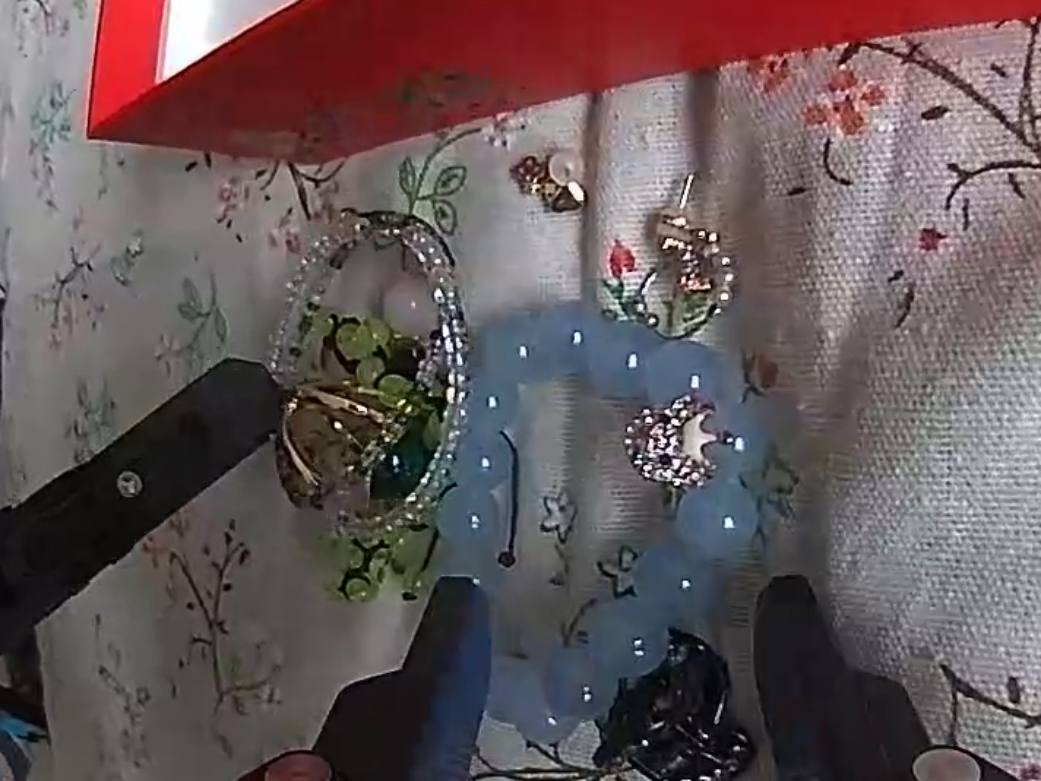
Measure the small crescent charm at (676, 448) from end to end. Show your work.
Physical size ≈ 1.3 cm
Edges: (662, 407), (691, 489)
Size in pixels = √((691 - 662)² + (489 - 407)²) = 87 px
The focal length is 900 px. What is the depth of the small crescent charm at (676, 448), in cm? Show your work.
Depth = focal length × physical size / size in pixels = 900 × 1.3 / 87 = 13.4 cm
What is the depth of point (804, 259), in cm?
12.1
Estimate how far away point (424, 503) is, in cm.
15.9
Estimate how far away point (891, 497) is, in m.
0.11
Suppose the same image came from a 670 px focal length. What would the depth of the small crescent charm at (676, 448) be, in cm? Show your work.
Depth = focal length × physical size / size in pixels = 670 × 1.3 / 87 = 10.0 cm
